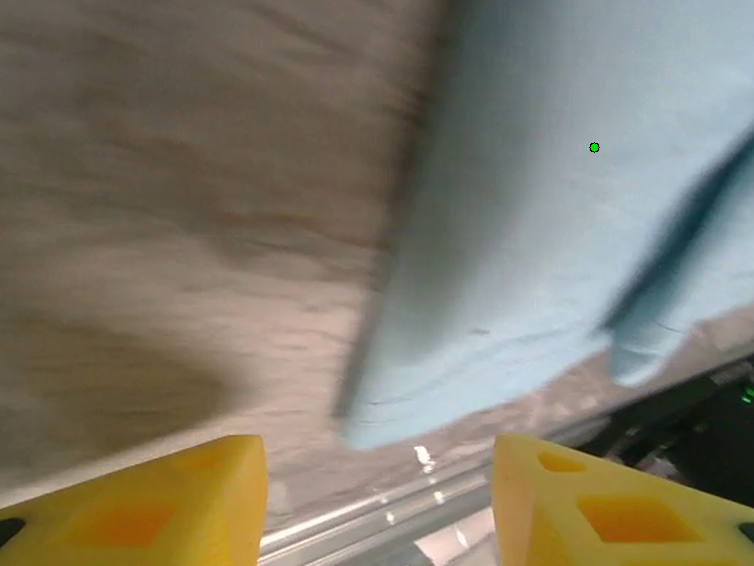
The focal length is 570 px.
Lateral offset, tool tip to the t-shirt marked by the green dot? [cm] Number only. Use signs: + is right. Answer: 3.2
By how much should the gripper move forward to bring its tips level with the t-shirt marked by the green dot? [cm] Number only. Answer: 1.4
